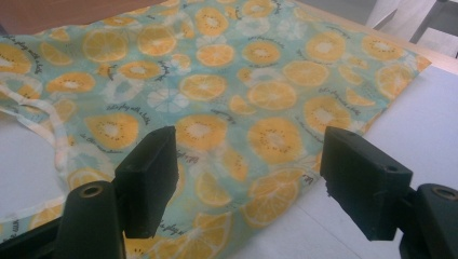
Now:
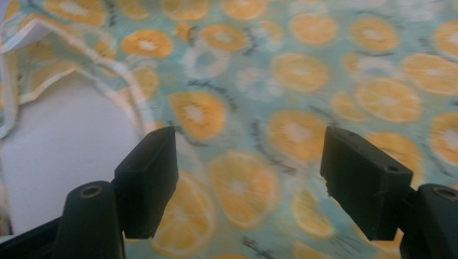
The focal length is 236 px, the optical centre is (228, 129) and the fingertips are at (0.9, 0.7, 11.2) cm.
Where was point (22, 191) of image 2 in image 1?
out of view
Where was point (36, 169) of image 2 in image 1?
out of view
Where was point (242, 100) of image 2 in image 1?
[153, 114]
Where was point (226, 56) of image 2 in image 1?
[140, 83]
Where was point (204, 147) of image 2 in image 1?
[118, 153]
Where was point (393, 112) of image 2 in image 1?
[276, 103]
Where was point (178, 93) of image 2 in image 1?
[97, 116]
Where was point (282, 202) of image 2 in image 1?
[186, 185]
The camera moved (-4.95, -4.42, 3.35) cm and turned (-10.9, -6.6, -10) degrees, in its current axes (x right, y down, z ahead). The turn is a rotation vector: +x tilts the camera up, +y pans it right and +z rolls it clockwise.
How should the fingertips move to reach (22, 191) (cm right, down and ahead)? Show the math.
Match in image 1: out of view, so can't triangulate
Estimated depth ≈ 15.3 cm
Right of the camera ≈ -13.6 cm
Down from the camera ≈ 4.1 cm
From the fingertips = (right, down, depth) - fingertips = (-13.6, 4.1, 15.3) - (0.9, 0.7, 11.2) = (-14.5, 3.4, 4.1) cm
Would closing now pinch that exact spot? no
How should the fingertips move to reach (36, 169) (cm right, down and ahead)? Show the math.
Match in image 1: out of view, so can't triangulate
Estimated depth ≈ 15.9 cm
Right of the camera ≈ -13.1 cm
Down from the camera ≈ 2.8 cm
From the fingertips = (right, down, depth) - fingertips = (-13.1, 2.8, 15.9) - (0.9, 0.7, 11.2) = (-14.0, 2.1, 4.7) cm
Would closing now pinch that exact spot? no
